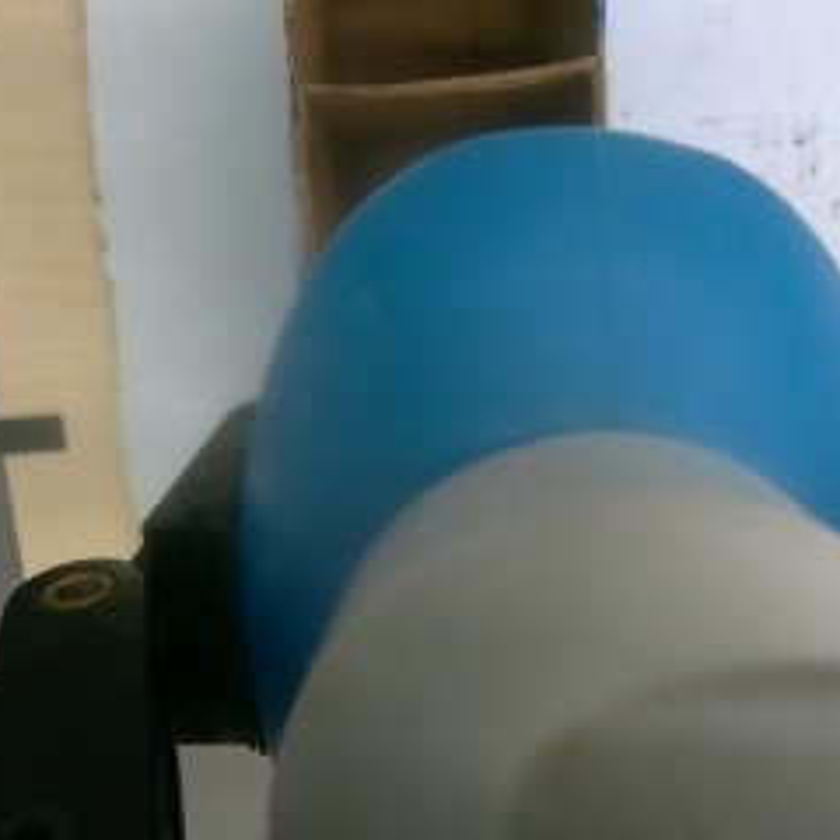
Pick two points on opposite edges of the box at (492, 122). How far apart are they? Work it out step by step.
Actual size ≈ 9.8 cm
Opposite edges: (296, 131), (601, 118)
Apparent size = √((601 - 296)² + (131 - 118)²) = 305 px
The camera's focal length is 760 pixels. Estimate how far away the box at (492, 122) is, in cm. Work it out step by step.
Distance = focal length × actual size / apparent size = 760 × 9.8 / 305 = 24.4 cm
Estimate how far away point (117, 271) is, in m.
0.420
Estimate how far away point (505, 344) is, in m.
0.079
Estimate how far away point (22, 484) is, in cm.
45.9
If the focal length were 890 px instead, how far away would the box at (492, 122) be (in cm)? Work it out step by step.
Distance = focal length × actual size / apparent size = 890 × 9.8 / 305 = 28.6 cm
